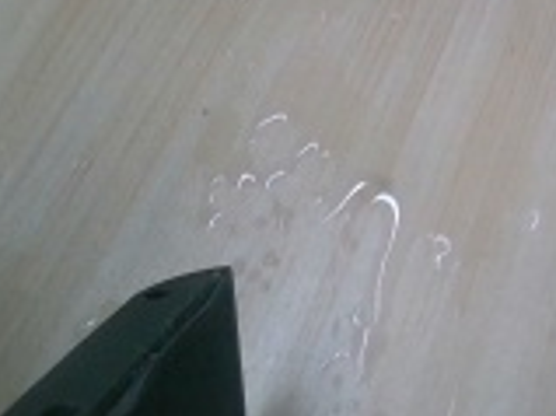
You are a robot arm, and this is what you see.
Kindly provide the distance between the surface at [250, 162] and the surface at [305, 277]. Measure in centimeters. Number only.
2.6
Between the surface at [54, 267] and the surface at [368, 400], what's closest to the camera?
surface at [368, 400]
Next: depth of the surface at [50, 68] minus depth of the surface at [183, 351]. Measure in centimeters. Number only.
7.7
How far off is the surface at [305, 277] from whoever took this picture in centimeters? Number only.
12.8
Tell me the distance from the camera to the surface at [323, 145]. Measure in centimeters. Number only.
14.1
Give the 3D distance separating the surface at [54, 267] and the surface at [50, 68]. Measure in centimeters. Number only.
4.3
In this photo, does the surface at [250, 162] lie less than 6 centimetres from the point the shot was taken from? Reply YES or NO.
NO
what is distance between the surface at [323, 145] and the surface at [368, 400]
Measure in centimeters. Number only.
4.9
